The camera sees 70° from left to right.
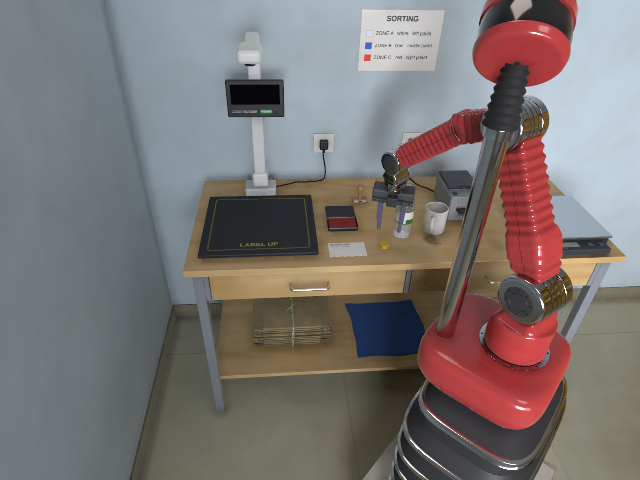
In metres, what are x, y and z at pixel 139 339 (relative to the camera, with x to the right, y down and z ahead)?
(-0.708, 0.390, 1.803)

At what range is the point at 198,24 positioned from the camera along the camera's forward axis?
1598 mm

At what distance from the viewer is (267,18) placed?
1.605 meters

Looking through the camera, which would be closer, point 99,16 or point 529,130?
point 529,130

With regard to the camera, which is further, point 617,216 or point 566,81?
point 617,216

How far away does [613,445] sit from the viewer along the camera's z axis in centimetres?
187.7

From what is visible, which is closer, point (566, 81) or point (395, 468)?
point (395, 468)

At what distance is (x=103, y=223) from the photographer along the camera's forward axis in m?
1.473

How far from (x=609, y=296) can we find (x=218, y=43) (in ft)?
7.952

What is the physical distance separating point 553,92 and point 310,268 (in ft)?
4.077

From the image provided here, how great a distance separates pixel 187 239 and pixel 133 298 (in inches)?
17.76

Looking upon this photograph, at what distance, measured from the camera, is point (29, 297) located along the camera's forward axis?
40.60 inches

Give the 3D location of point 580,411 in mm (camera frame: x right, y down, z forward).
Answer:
(1133, 746, 2001)

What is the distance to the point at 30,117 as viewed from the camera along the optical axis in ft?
3.470

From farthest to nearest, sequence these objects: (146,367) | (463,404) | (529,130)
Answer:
(146,367), (463,404), (529,130)

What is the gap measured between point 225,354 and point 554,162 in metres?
1.664

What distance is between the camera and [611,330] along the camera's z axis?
2394 mm

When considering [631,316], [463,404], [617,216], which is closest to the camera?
[463,404]

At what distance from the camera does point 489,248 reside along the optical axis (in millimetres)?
1603

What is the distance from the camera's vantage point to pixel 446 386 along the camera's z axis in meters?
1.181

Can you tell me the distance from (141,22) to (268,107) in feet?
1.691

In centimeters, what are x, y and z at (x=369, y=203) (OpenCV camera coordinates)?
(19.6, -14.5, 182.5)

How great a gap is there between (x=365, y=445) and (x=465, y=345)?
0.877 meters
